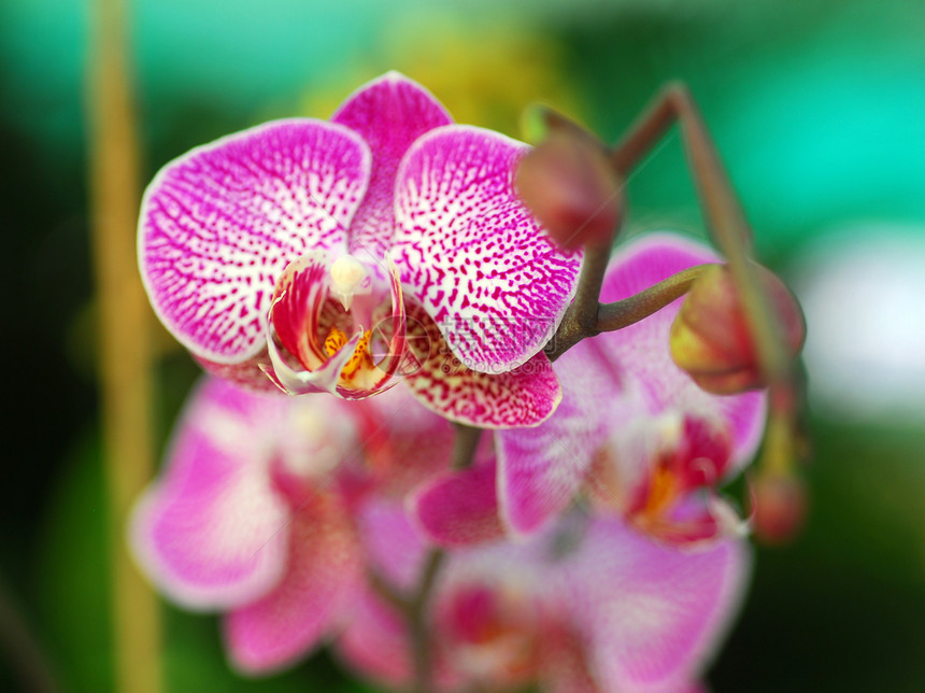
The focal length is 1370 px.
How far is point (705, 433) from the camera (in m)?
0.286
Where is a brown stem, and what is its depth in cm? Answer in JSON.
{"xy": [734, 252], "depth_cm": 19.8}
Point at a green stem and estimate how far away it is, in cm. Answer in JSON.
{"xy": [646, 300], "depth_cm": 22.9}
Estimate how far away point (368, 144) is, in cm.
25.8
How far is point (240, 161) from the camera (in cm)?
25.0
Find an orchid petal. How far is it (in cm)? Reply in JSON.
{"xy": [478, 250], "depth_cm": 24.5}
